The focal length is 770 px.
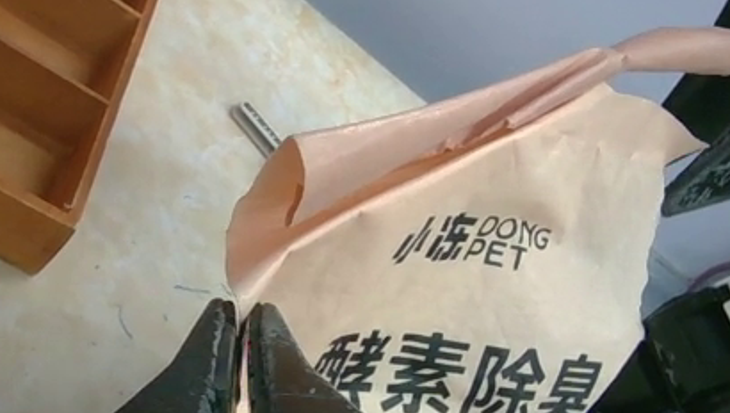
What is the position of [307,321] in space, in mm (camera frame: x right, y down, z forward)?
(-13, 25, 166)

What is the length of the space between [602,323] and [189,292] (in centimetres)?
28.1

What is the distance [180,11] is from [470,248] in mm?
451

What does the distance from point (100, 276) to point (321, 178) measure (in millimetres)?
273

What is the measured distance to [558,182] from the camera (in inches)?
7.65

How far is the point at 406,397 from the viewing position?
191mm

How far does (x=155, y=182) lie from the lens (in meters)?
0.464

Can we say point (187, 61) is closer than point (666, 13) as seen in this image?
Yes

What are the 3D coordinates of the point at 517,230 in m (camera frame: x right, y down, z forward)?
(0.035, 0.006, 0.191)

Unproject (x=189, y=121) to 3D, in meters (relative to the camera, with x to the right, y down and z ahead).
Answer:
(-0.121, -0.058, 0.516)

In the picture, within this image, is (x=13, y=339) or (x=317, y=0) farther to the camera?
(x=317, y=0)

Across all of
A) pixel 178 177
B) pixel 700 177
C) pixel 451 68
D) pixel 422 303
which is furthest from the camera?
pixel 451 68

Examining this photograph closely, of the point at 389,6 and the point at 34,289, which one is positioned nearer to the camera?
the point at 34,289

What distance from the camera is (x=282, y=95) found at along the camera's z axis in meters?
0.612

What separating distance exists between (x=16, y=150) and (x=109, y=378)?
0.135 metres

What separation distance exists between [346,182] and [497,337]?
60mm

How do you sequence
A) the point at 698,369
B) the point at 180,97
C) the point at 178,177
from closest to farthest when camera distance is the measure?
the point at 178,177 < the point at 180,97 < the point at 698,369

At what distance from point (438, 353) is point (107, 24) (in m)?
0.351

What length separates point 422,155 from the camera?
0.180 m

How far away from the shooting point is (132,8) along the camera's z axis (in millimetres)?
495

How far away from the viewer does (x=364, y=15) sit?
80.8cm

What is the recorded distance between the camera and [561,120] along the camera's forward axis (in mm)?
193

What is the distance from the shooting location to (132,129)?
47.4 centimetres
